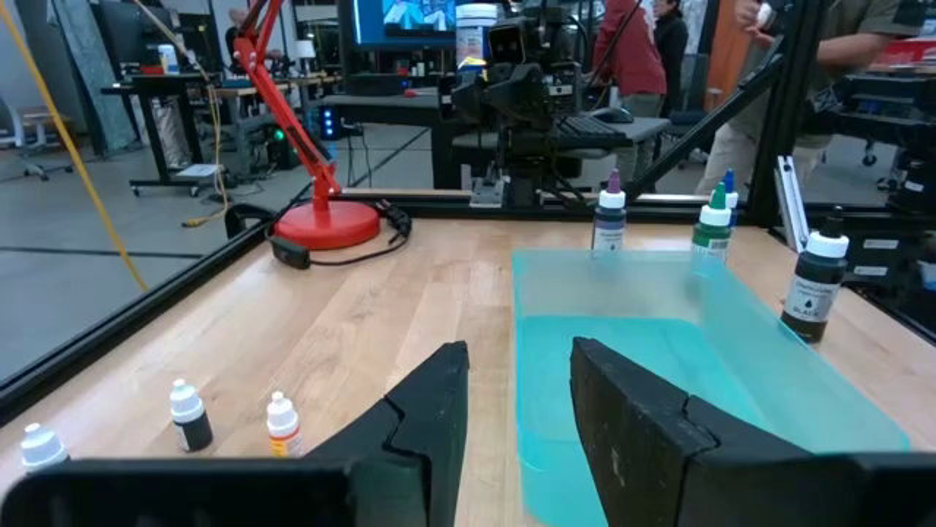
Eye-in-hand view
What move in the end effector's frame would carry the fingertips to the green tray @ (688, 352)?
The TCP reaches the green tray @ (688, 352) after a tool-frame translation of 17.4 cm to the right, 14.9 cm down and 25.9 cm forward.
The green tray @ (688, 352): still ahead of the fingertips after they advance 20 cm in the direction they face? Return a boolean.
true
